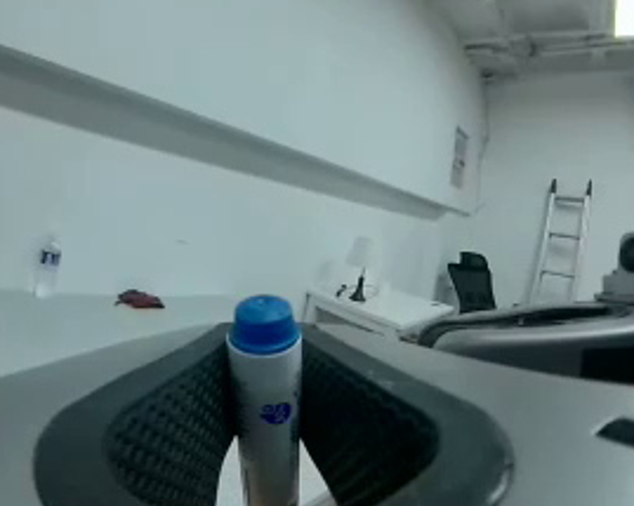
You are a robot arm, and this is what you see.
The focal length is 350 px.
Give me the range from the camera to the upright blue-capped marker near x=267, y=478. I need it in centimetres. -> around 9.4 cm
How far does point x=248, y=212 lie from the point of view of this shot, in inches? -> around 55.2 in
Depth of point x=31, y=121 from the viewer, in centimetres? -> around 71.8 cm
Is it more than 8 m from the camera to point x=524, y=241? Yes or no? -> no
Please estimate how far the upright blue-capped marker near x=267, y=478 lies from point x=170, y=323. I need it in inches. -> around 40.9 in
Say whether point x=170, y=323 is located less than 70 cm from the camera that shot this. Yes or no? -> no
